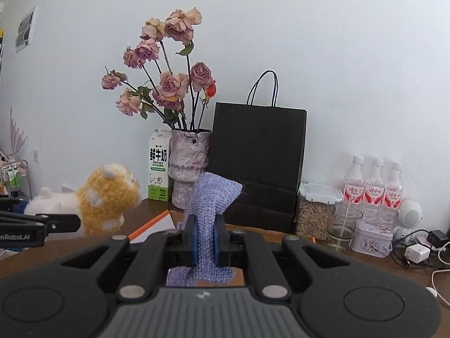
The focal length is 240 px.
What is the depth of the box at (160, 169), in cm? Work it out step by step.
Physical size ~ 23.5 cm
Endpoints: (160, 129), (160, 200)
Size in pixels = 200 - 129 = 71 px
Depth = focal length * physical size / size in pixels = 240 * 23.5 / 71 = 79.4 cm
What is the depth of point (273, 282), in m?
0.060
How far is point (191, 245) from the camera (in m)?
0.097
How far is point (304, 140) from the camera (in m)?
0.547
